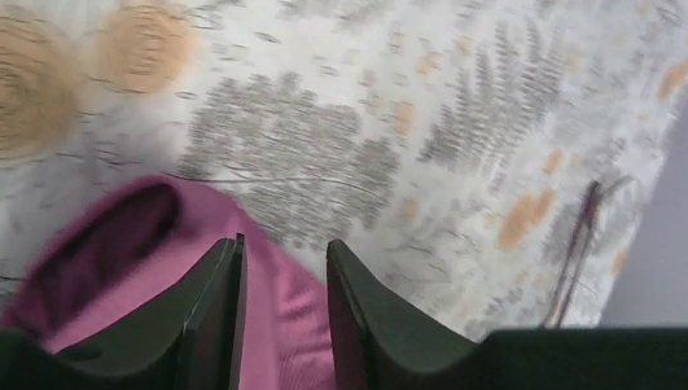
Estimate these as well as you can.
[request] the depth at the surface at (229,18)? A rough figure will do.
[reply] Around 18 cm.
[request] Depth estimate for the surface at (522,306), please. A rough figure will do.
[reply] Around 52 cm.
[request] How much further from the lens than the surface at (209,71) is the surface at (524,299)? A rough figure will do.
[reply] Around 33 cm.
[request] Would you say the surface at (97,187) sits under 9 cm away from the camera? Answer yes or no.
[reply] No.
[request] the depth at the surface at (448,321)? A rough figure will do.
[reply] Around 41 cm.
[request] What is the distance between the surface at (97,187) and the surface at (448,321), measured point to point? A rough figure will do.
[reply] Around 30 cm.
